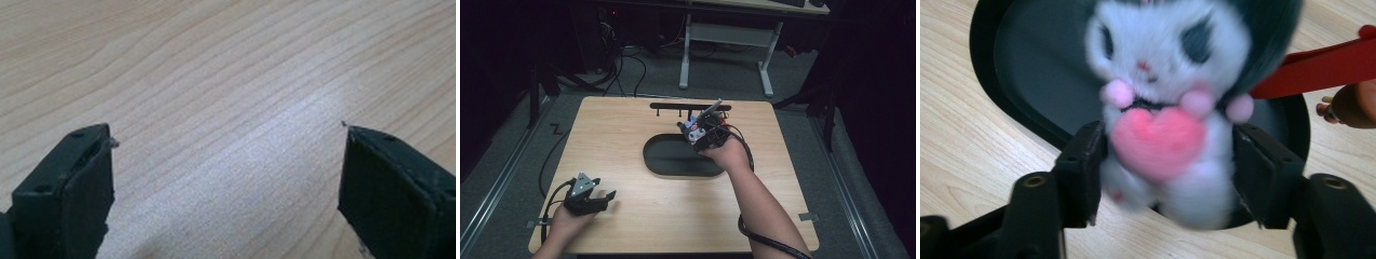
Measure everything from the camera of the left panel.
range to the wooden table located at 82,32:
17.3 cm
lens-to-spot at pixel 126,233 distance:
12.0 cm
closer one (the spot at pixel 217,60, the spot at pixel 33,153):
the spot at pixel 33,153
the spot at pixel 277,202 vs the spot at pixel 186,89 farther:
the spot at pixel 186,89
